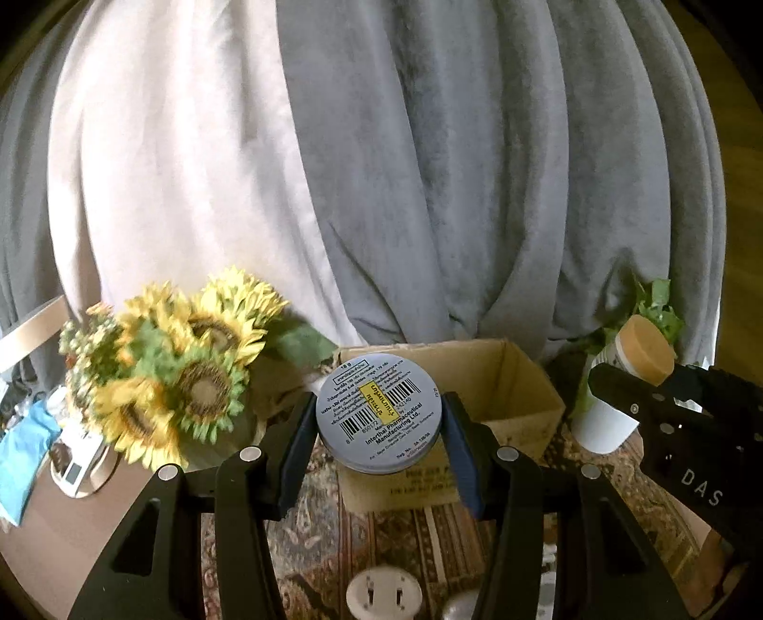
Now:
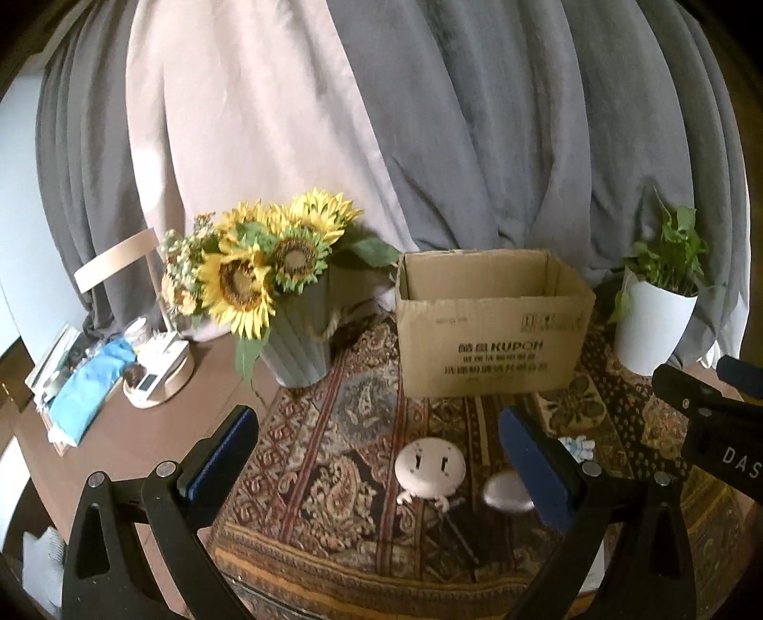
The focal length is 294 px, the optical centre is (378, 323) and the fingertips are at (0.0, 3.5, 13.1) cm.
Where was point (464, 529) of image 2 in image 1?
out of view
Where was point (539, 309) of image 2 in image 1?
[500, 430]
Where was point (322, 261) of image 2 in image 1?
[236, 399]
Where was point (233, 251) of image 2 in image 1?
[129, 380]
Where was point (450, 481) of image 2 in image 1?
[407, 612]
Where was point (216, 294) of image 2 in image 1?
[119, 426]
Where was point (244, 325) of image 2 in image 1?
[156, 463]
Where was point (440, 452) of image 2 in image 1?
[394, 584]
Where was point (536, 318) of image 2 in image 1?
[497, 438]
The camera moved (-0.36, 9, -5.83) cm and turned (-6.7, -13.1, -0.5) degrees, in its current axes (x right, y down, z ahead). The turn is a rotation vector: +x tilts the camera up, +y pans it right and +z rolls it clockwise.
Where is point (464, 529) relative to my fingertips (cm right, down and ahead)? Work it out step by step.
In image 1: out of view, so can't triangulate
Estimated depth: about 21.7 cm
Right of the camera: about 8.0 cm
Down from the camera: about 19.3 cm
Offset = (right, down, depth) - fingertips = (8.0, 19.3, 21.7) - (0.0, 3.5, 13.1) = (8.0, 15.8, 8.6) cm
Between the fingers? no
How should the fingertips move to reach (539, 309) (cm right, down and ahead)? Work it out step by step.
In image 1: (500, 430)
Lens distortion: too large to triangulate
Estimated depth: about 27.5 cm
Right of the camera: about 16.9 cm
Down from the camera: about -1.5 cm
Offset = (right, down, depth) - fingertips = (16.9, -1.5, 27.5) - (0.0, 3.5, 13.1) = (16.9, -5.0, 14.4) cm
Between the fingers? no
